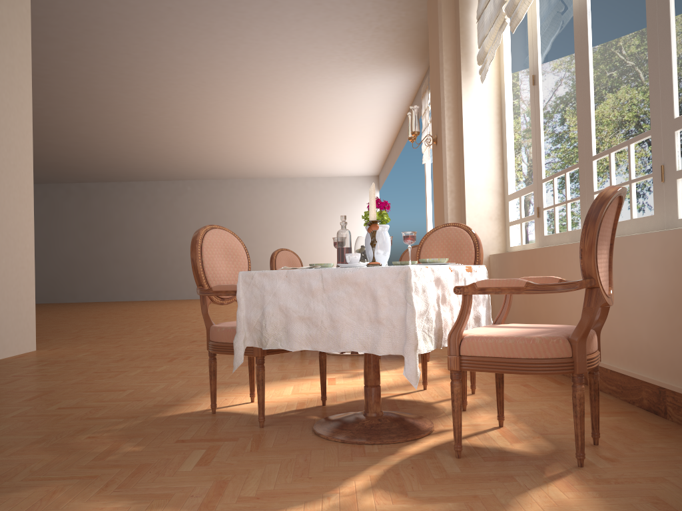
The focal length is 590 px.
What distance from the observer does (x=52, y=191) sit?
1976 centimetres

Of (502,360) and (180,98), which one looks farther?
(180,98)

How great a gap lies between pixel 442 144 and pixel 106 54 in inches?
228

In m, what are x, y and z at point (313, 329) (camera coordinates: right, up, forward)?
(-0.10, -0.25, 2.20)

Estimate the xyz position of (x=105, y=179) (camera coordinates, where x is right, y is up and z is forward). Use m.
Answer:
(-7.65, 2.71, 19.20)

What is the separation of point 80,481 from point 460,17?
16.0ft

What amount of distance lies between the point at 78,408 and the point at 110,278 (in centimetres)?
1784

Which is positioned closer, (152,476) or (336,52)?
(152,476)

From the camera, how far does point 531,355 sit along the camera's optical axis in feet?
6.33

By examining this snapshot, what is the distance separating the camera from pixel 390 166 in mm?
15968

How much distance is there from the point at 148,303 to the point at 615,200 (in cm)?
1688

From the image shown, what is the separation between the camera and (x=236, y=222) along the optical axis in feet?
65.0

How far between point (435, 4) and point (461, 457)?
476 centimetres

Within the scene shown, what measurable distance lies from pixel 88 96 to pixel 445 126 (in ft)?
25.4

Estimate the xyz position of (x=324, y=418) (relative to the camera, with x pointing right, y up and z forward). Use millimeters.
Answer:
(-73, -695, 2639)

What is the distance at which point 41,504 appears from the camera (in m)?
1.74

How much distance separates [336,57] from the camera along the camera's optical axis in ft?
29.7

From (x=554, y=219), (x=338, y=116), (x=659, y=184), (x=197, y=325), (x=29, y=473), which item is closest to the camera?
(x=29, y=473)

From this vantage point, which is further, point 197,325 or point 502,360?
point 197,325

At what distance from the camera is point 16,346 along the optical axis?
5438 millimetres

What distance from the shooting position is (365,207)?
19897 millimetres

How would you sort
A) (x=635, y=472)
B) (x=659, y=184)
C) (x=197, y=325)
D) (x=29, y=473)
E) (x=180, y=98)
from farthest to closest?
(x=180, y=98) > (x=197, y=325) > (x=659, y=184) > (x=29, y=473) > (x=635, y=472)

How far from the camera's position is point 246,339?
7.83 feet
